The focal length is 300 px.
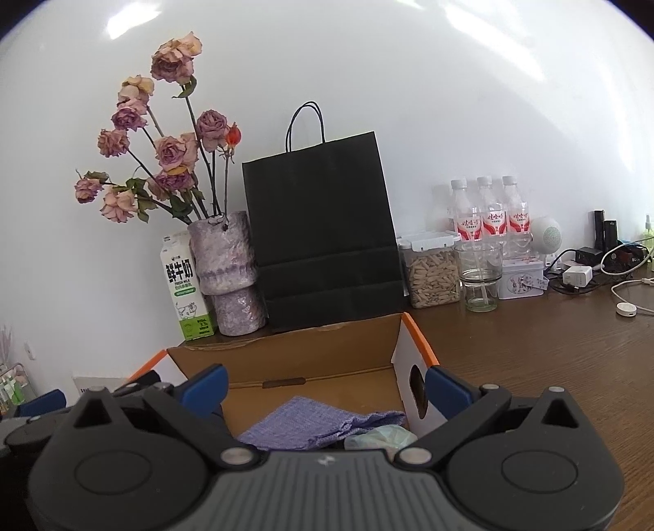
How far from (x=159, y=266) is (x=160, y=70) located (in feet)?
1.702

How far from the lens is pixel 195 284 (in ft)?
2.002

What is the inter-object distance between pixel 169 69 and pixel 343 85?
0.372 meters

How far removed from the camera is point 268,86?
55.1 centimetres

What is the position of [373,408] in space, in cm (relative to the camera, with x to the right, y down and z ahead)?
(4.9, 12.1, 30.6)

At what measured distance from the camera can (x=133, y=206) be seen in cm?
47.6

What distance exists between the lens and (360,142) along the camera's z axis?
47.3 centimetres

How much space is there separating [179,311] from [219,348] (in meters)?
0.299

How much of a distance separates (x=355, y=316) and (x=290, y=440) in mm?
324

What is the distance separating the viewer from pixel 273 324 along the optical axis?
1.920 feet

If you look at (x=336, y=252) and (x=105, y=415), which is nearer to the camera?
(x=105, y=415)

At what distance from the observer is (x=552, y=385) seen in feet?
0.828

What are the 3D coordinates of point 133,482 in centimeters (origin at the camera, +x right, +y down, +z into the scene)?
(-3.6, 3.5, 4.0)

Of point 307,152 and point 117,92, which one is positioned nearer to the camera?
point 307,152

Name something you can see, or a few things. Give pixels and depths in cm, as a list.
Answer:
- cardboard box (285, 355): 37.9 cm

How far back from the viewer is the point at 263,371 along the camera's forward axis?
388mm

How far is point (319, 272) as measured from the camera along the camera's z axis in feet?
1.809
